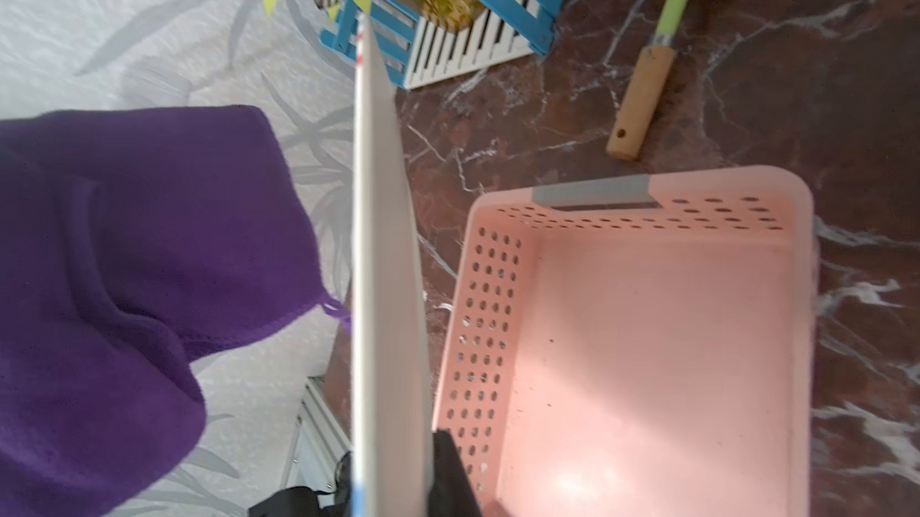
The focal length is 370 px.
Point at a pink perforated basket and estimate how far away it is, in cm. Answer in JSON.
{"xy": [623, 403], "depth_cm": 27.0}
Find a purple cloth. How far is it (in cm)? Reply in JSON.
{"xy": [117, 243], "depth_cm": 14.8}
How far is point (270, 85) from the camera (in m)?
0.640
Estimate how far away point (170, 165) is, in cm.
15.6
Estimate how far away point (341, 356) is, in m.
0.653
